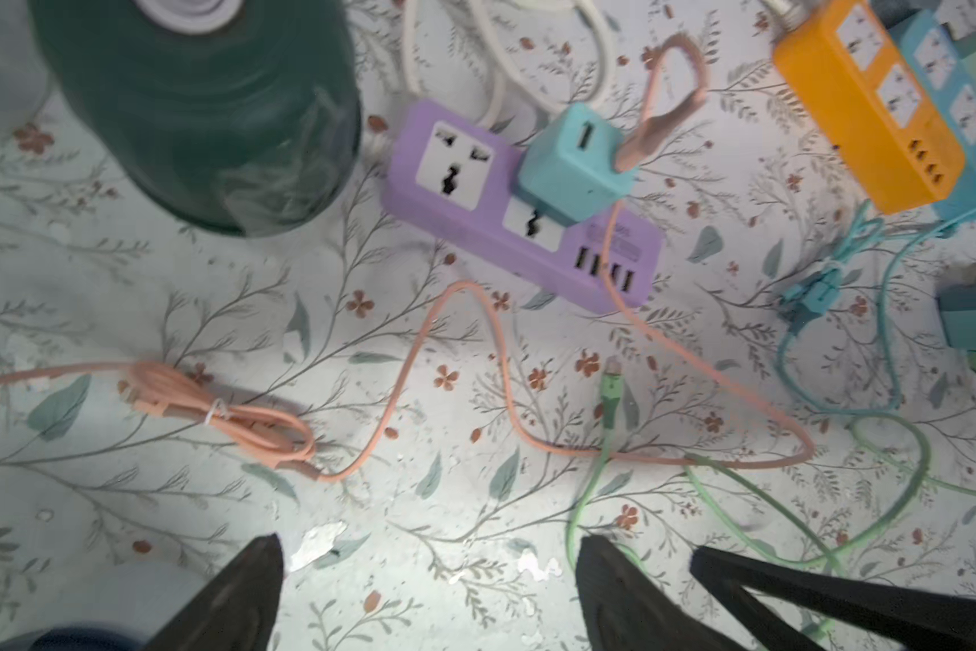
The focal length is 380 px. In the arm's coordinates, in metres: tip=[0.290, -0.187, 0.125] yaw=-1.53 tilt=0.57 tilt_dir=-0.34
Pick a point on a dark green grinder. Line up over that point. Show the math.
Dark green grinder: at (195, 107)
Spot straight below the gripper: (390, 452)
Offset right in the picture ~ -0.059 m
Offset up in the picture ~ 0.103 m
Picture right, in the arm's axes = (cos(yaw), sin(yaw)) = (cos(-1.53), sin(-1.53)) = (0.041, -0.999)
Picture up, in the arm's axes = (-sin(yaw), cos(yaw)) = (0.999, 0.041)
Move = offset right * picture right + offset up * picture up = -0.059 * (0.041, -0.999) + 0.103 * (0.999, 0.041) = (0.100, 0.063) m
New position = tip + move = (0.290, -0.187) + (0.100, 0.063) = (0.390, -0.124) m
Length of the move = sqrt(0.100**2 + 0.063**2) = 0.118 m
Lined up already (within 0.02 m)? 0.118 >= 0.02, so no
